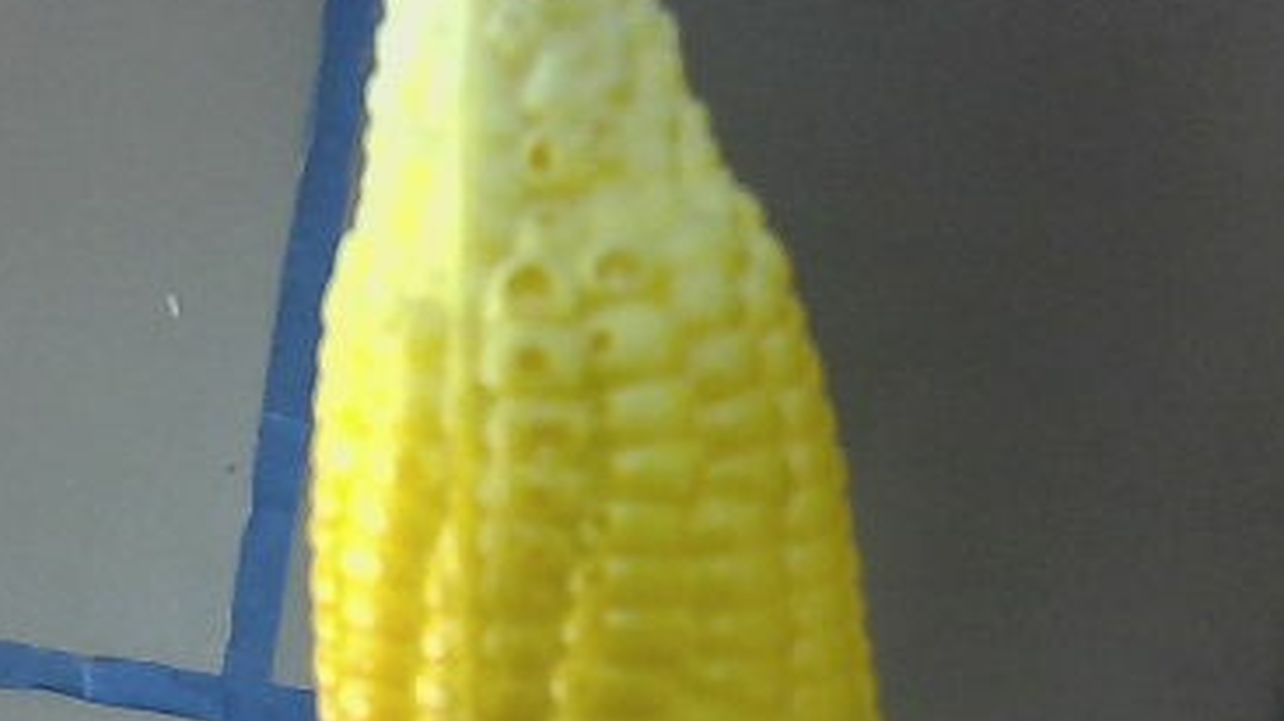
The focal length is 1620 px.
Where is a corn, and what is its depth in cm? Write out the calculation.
Pixel: (600, 680)
Opposite edges: (314, 609), (857, 553)
Size in pixels = sqrt((857 - 314)^2 + (609 - 553)^2) = 546 px
Real size ≈ 4.2 cm
Depth = focal length * real size / size in pixels = 1620 * 4.2 / 546 = 12.5 cm
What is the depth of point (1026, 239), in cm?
31.2
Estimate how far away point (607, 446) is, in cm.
11.3
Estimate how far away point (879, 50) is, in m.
0.306
